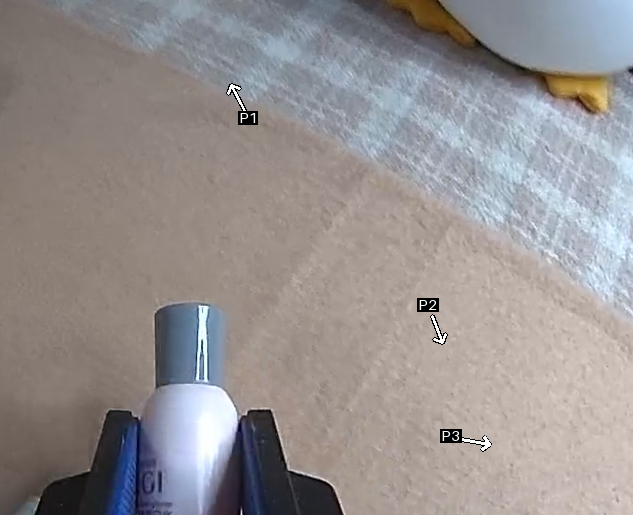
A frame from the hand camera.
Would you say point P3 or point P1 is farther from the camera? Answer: Point P1
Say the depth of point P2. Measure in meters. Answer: 0.180 metres
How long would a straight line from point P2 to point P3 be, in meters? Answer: 0.033 metres
